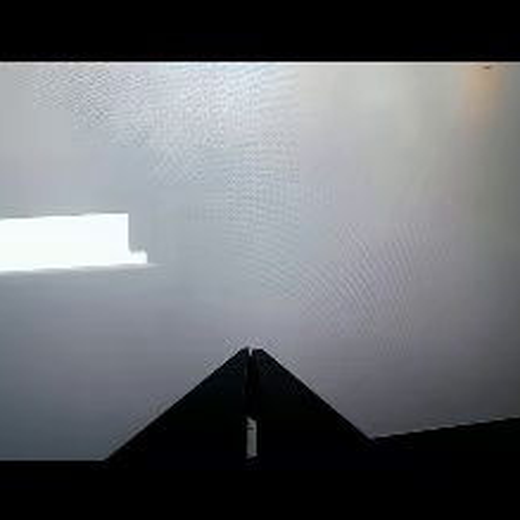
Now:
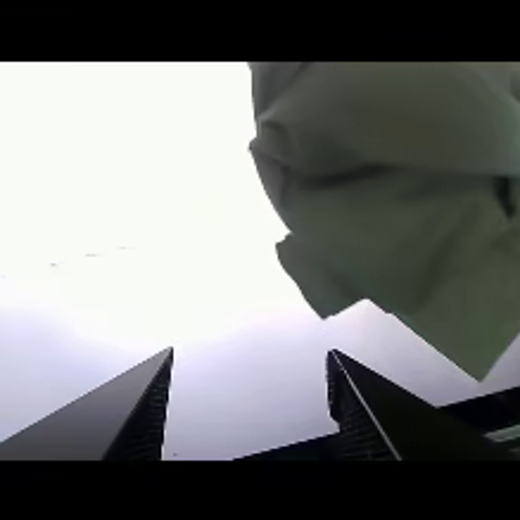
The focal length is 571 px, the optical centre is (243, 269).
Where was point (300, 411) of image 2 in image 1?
[413, 397]
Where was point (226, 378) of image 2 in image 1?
[325, 339]
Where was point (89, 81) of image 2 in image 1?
out of view
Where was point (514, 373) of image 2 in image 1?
out of view
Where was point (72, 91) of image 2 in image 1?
out of view
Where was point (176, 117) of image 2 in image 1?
out of view
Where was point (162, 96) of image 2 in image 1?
out of view
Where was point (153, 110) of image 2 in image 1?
out of view
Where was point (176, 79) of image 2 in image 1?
out of view
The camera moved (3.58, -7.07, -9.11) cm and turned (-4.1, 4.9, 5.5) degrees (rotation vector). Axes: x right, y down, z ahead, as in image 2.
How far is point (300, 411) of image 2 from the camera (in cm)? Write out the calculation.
Same point in image 1: (413, 397)
Lens distortion: small
Corrected for the turn = (413, 397) rotated by (4.1, -4.9, -5.5) degrees = (368, 338)
Disparity in y = 338 - 411 = -73 px
Pixels from centre = 338 - 269 = 69 px
Depth = (focal length × move down - pixels from centre × move ahead) / disparity = (571 × (-7.07) - 69 × (-9.11)) / (-73) = (-4036.97 - (-628.59)) / (-73) = -3408.38 / (-73) = 46.7 cm
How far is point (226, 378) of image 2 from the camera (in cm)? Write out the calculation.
Same point in image 1: (325, 339)
Lens distortion: small
Corrected for the turn = (325, 339) rotated by (4.1, -4.9, -5.5) degrees = (280, 292)
Disparity in y = 292 - 378 = -86 px
Pixels from centre = 292 - 269 = 23 px
Depth = (focal length × move down - pixels from centre × move ahead) / disparity = (571 × (-7.07) - 23 × (-9.11)) / (-86) = (-4036.97 - (-209.53)) / (-86) = -3827.44 / (-86) = 44.5 cm
